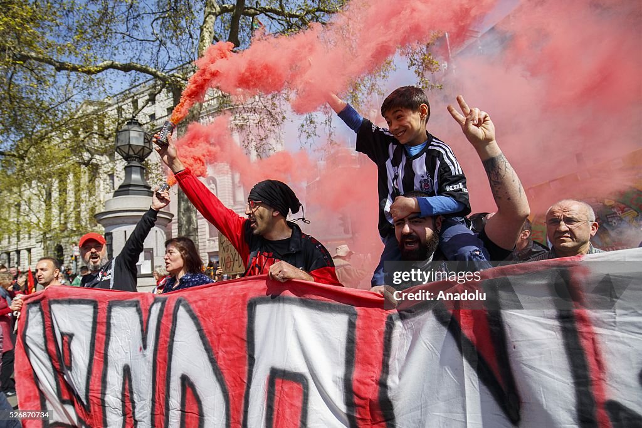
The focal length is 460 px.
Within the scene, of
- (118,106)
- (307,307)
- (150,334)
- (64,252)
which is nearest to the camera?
(307,307)

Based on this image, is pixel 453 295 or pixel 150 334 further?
pixel 150 334

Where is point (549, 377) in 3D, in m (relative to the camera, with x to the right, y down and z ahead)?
(0.82, 0.59, 1.66)

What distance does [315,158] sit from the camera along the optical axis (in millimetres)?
6375

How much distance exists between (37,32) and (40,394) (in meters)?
9.85

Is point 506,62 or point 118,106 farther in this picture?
point 118,106

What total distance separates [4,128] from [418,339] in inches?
496

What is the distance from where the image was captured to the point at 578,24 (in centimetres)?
474

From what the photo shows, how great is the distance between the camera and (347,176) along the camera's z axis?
6.39 m

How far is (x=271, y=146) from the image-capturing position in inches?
372

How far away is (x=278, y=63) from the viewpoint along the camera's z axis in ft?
12.9

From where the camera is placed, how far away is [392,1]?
12.5 ft

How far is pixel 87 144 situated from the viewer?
46.9 feet

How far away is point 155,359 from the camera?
2.64 metres

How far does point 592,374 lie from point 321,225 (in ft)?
16.9

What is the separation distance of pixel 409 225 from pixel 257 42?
2791mm

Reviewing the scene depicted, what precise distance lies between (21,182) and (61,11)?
965cm

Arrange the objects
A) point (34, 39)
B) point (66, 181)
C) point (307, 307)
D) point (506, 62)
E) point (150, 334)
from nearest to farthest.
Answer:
point (307, 307) → point (150, 334) → point (506, 62) → point (34, 39) → point (66, 181)

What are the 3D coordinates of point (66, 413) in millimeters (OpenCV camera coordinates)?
(-1578, 1238, 2850)

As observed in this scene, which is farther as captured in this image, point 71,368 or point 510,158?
point 510,158

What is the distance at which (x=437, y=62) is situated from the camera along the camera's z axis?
5.54 m

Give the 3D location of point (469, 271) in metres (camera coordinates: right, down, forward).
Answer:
(0.66, 0.25, 2.03)

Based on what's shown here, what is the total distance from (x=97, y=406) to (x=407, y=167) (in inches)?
90.5
